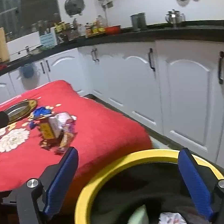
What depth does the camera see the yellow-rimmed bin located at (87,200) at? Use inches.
The yellow-rimmed bin located at (87,200) sits about 10.5 inches away.
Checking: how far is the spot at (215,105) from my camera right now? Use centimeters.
It's about 57.9 centimeters away.
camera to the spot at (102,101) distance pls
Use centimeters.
It's roughly 176.4 centimeters from the lens.
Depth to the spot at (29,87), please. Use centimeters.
Maybe 159.3 centimeters.
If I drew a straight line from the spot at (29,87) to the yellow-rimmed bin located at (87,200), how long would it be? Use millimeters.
Around 1621 millimeters.
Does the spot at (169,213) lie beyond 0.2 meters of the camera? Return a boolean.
True
